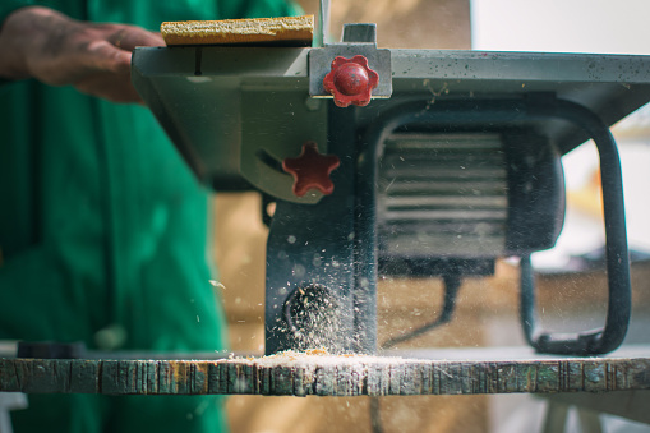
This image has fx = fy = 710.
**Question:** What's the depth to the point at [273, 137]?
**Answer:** roughly 647 millimeters

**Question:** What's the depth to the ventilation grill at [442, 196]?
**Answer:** roughly 702 millimeters

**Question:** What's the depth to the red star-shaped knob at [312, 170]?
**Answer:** roughly 638 millimeters

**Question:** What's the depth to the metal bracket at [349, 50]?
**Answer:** roughly 571 millimeters

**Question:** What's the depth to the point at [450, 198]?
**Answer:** roughly 703 millimeters

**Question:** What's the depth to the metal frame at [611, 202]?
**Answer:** roughly 637 millimeters

